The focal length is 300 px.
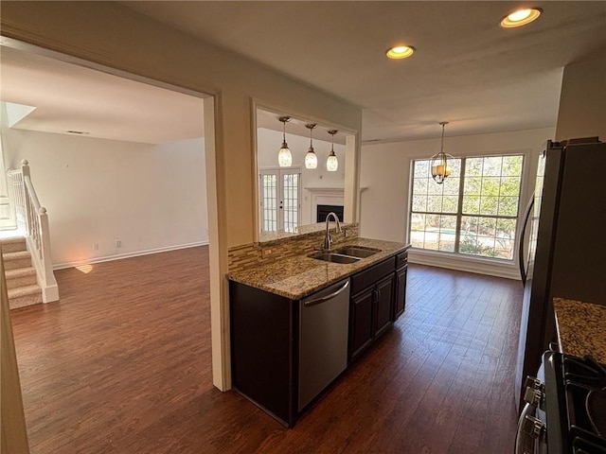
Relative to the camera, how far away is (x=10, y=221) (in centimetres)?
503

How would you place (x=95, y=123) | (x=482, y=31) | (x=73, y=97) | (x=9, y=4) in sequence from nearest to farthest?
(x=9, y=4)
(x=482, y=31)
(x=73, y=97)
(x=95, y=123)

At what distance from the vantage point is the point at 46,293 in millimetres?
3867

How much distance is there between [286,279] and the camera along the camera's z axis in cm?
208

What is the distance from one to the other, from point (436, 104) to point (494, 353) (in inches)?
101

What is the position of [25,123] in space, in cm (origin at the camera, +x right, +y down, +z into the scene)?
(-391, -146, 423)

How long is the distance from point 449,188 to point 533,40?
13.4ft

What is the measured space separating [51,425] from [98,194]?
4.95 metres

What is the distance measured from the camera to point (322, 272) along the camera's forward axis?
2266mm

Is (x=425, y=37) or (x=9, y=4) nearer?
(x=9, y=4)

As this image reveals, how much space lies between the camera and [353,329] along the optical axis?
246 centimetres

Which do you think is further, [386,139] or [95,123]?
[386,139]

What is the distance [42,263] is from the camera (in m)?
3.91

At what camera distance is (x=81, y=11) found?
4.52ft

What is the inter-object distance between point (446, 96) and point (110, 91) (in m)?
3.10

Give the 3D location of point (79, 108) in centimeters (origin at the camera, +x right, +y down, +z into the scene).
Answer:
(-240, -127, 322)

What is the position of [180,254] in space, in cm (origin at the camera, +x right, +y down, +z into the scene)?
(-268, 61, 656)

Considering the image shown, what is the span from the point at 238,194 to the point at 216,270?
1.87 feet

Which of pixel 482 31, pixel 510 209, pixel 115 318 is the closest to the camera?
pixel 482 31

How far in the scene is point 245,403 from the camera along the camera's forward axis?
2.14m

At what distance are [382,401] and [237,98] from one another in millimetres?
2395

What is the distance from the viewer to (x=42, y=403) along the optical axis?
212cm

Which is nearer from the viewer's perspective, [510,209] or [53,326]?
[53,326]
